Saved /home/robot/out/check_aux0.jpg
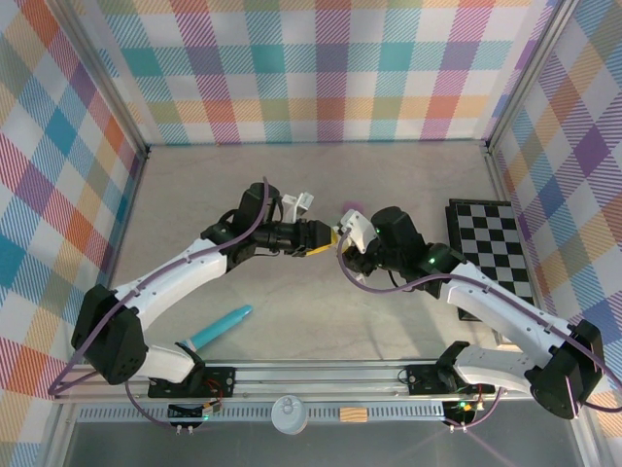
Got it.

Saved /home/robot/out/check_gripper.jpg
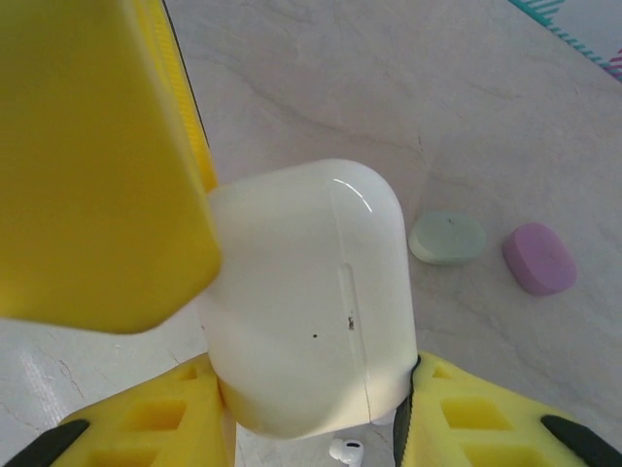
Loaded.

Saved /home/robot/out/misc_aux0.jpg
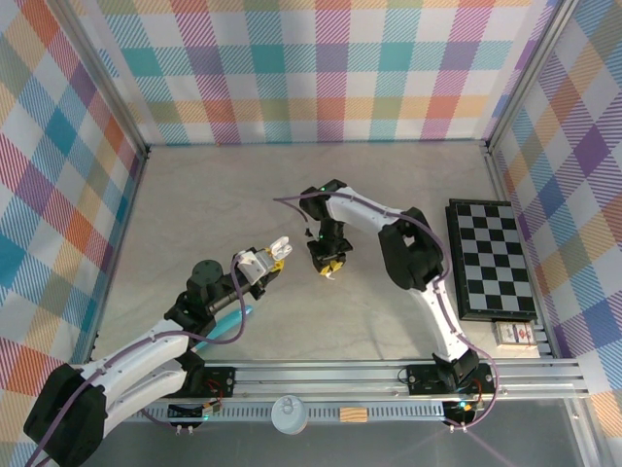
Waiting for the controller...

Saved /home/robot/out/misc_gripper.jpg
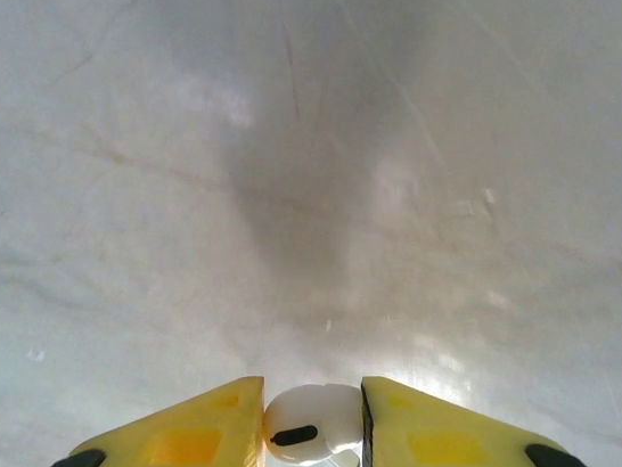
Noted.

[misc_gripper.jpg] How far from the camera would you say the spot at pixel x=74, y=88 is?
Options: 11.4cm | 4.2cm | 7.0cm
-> 7.0cm
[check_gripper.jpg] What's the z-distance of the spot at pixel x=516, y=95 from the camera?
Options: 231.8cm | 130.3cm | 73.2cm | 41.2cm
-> 41.2cm
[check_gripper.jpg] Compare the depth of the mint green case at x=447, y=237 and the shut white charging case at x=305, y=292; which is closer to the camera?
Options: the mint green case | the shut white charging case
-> the shut white charging case
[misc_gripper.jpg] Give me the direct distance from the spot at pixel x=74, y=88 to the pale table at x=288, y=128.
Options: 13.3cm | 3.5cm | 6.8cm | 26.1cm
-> 3.5cm
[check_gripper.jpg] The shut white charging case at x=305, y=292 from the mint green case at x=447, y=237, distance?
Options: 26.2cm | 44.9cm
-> 26.2cm
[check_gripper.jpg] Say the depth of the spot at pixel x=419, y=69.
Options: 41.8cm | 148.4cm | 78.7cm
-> 41.8cm
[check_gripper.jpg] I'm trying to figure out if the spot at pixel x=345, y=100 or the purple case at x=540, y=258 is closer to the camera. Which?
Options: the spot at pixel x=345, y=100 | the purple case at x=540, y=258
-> the purple case at x=540, y=258
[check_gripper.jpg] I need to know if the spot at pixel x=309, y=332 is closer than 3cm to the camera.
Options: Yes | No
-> No
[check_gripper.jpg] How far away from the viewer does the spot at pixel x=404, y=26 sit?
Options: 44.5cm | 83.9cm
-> 44.5cm
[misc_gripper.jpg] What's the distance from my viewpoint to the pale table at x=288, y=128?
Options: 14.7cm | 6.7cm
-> 6.7cm
